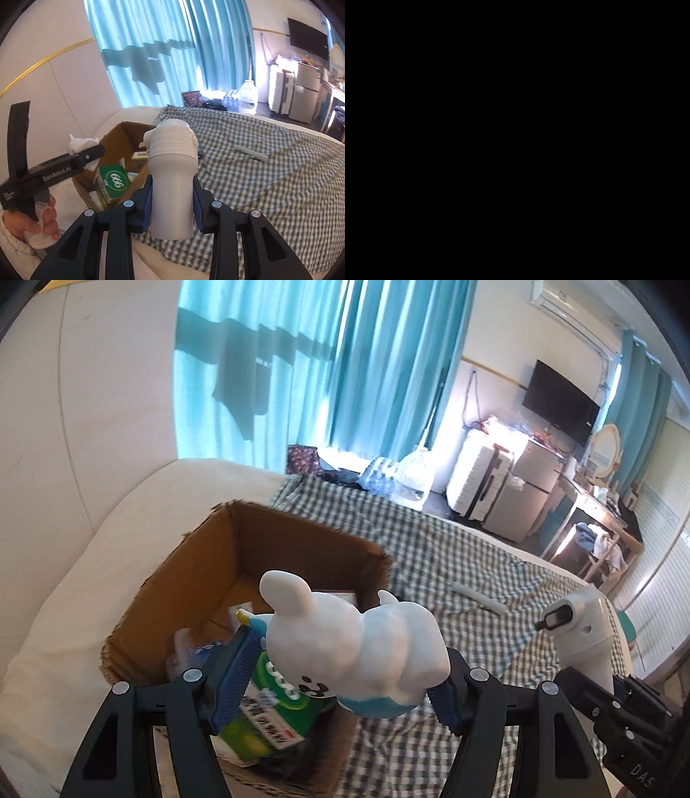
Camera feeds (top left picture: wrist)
[request] the camera and the checked cloth near x=269, y=172 less than 700 mm apart?
(A) Yes
(B) No
[reply] (A)
[request] the camera and the bunny near x=80, y=142 less than 100 mm apart?
(A) No
(B) Yes
[reply] (A)
[request] the camera and the white ribbed bottle near x=173, y=172 less than 200 mm apart?
(A) No
(B) Yes
[reply] (B)
[request] the camera and pixel x=137, y=93 less than 600 mm apart?
(A) No
(B) Yes
[reply] (A)
[request] the camera and the box near x=120, y=137 less than 200 mm apart?
(A) Yes
(B) No
[reply] (B)
[request] the camera and pixel x=178, y=114 less than 260 mm apart?
(A) Yes
(B) No
[reply] (B)
[request] Is pixel x=81, y=47 more distant from the camera than 1000 mm?
(A) Yes
(B) No
[reply] (B)
